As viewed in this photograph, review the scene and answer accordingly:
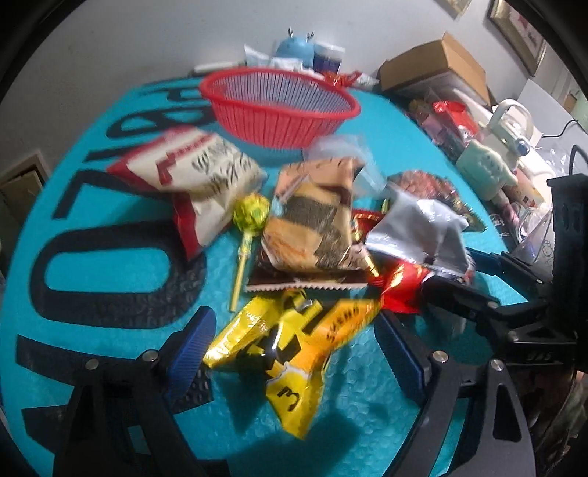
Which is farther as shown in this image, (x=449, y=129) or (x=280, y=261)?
(x=449, y=129)

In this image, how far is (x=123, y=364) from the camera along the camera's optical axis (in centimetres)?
5.6

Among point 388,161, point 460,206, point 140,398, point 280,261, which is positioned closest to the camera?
point 140,398

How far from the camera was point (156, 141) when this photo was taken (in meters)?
0.121

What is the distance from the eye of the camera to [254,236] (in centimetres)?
14.6

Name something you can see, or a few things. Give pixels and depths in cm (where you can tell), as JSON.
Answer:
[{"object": "yellow snack packet", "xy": [294, 349], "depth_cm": 8.8}, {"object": "lollipop", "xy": [250, 217], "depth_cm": 13.9}, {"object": "red basket", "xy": [279, 106]}, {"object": "brown-and-orange packet", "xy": [312, 224], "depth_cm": 12.9}]

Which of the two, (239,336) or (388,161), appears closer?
(239,336)

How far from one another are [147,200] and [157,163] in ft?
0.216

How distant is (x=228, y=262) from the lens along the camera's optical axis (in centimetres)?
14.3

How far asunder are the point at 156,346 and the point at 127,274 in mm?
54

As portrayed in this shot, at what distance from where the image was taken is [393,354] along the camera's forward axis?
0.268 ft

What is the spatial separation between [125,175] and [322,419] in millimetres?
182

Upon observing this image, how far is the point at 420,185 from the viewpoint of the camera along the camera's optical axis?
16.4cm

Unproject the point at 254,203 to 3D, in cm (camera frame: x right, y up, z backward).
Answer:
(-2.4, 2.8, -14.0)

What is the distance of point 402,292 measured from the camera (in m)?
0.126

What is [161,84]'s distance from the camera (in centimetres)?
30.2

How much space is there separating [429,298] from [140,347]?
0.180 metres

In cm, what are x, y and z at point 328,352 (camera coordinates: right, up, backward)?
(1.6, -4.7, -9.3)
